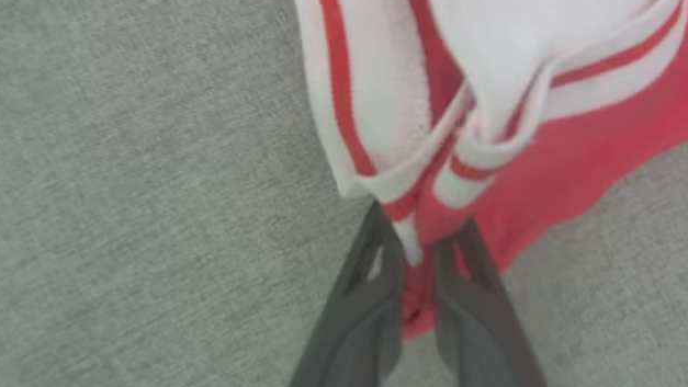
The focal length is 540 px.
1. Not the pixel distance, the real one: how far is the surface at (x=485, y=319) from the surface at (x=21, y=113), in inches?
~5 in.
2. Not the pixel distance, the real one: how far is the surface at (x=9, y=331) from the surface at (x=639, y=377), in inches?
~6 in.
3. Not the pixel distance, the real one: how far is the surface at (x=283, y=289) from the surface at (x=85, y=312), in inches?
~2 in.
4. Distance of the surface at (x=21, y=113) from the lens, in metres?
~0.15 m.
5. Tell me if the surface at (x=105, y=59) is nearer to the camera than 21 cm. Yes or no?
Yes.
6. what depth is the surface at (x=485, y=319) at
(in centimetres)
~7 cm.
